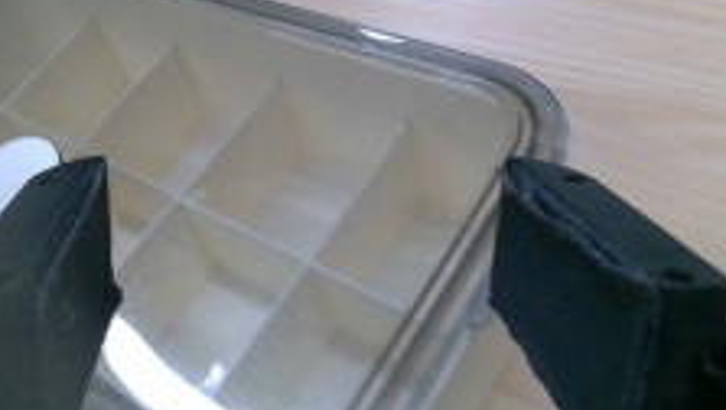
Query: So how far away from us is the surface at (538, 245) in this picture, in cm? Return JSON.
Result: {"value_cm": 9.1}
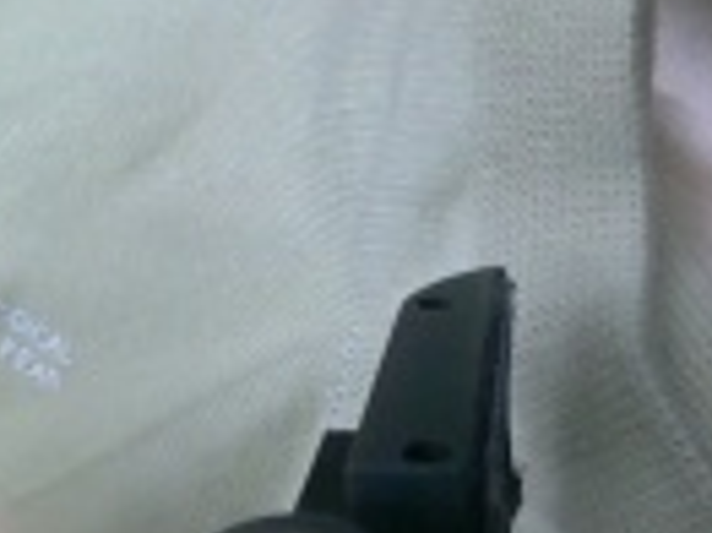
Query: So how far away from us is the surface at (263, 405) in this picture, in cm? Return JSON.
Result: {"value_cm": 13.0}
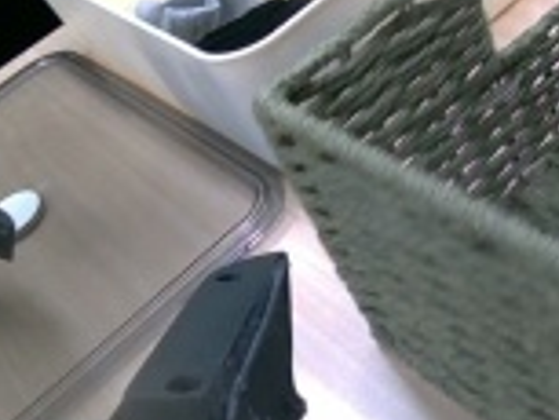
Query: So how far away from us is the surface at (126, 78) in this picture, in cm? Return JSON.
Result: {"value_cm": 53.2}
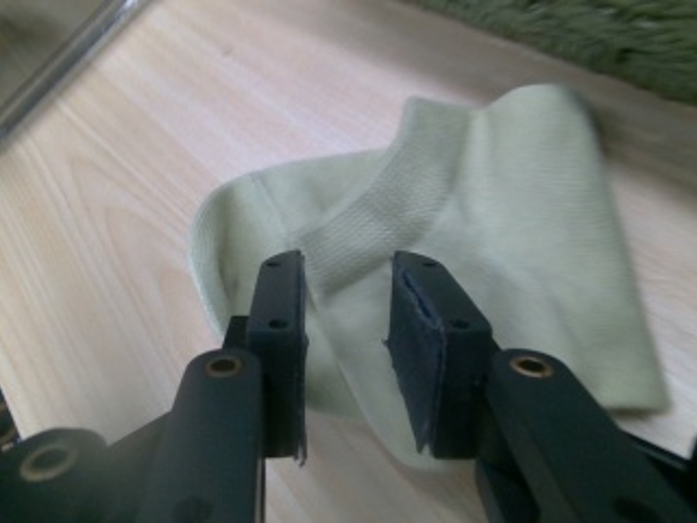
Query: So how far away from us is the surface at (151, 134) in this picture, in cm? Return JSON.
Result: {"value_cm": 18.6}
